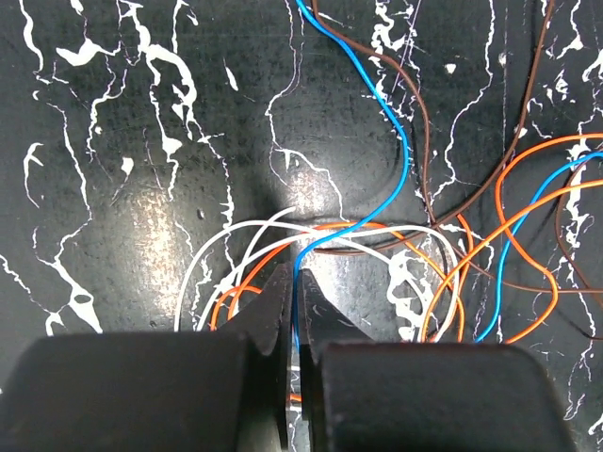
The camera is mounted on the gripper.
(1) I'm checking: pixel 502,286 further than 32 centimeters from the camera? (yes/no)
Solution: No
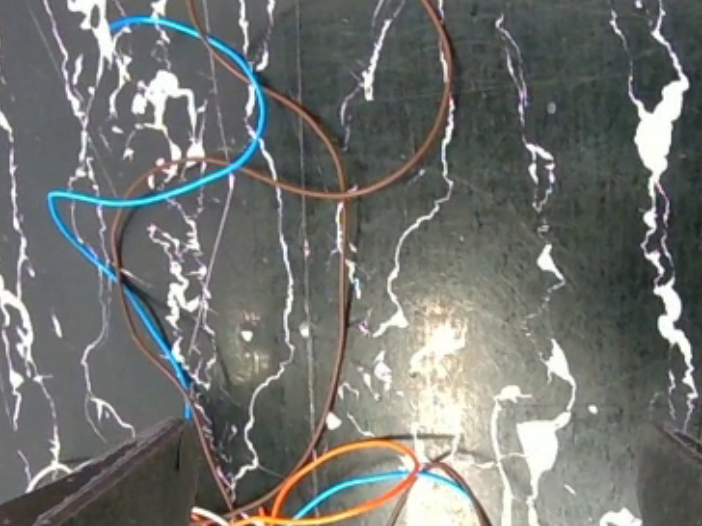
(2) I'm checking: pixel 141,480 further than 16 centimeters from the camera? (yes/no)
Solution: No
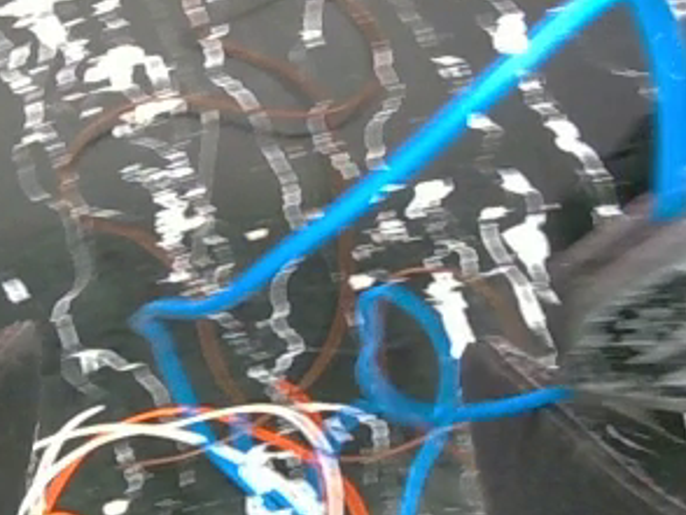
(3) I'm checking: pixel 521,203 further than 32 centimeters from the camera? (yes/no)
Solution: Yes
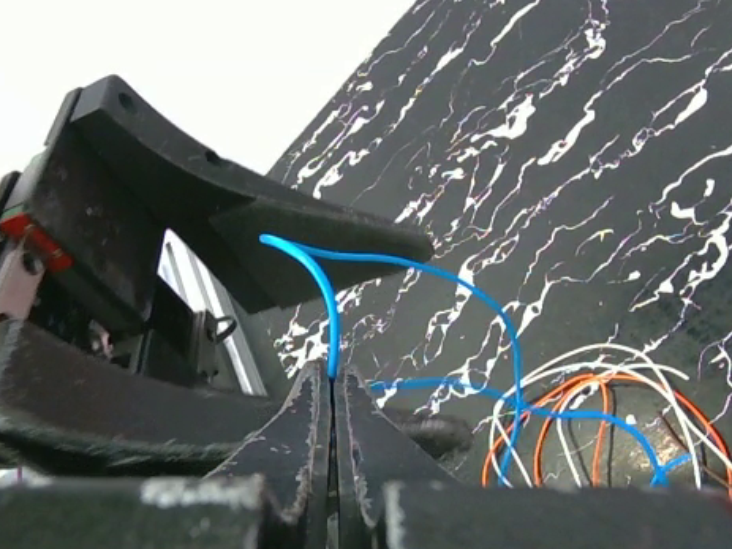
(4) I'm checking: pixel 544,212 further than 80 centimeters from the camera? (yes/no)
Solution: No
